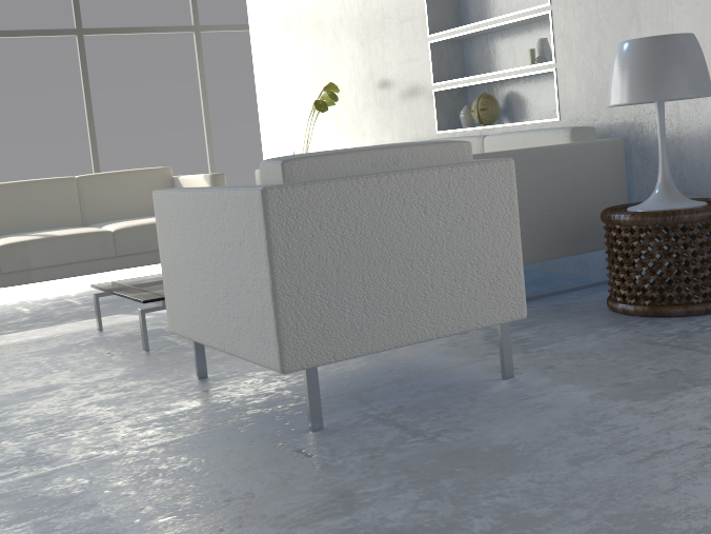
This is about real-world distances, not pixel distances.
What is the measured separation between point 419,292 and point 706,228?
123cm

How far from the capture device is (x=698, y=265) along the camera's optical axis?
308cm

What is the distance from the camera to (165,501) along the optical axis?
1879mm

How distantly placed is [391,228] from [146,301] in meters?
1.37

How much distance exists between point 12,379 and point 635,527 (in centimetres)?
228

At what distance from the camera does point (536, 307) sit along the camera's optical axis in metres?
3.51

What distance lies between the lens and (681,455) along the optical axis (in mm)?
1856

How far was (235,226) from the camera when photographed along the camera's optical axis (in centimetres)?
229

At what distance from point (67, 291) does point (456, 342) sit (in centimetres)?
307

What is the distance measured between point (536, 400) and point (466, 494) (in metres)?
0.61

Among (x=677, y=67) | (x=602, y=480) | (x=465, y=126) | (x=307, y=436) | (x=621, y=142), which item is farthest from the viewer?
(x=465, y=126)

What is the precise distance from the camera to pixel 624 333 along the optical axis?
294 cm

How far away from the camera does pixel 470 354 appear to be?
2.87 meters

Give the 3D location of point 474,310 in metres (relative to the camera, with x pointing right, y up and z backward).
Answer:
(0.31, -0.11, -2.45)

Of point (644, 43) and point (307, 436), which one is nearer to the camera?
point (307, 436)

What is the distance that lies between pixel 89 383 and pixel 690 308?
196cm

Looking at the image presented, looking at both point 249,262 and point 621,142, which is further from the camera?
point 621,142

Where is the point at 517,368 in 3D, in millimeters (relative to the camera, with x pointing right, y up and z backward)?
(458, -284, -2649)

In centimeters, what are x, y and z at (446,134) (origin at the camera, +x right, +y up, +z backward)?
(48, 69, -486)

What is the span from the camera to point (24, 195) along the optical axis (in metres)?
5.10

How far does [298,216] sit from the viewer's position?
2.17m

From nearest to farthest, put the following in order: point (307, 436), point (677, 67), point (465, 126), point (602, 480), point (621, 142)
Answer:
point (602, 480) → point (307, 436) → point (677, 67) → point (621, 142) → point (465, 126)

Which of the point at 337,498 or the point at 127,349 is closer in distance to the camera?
the point at 337,498
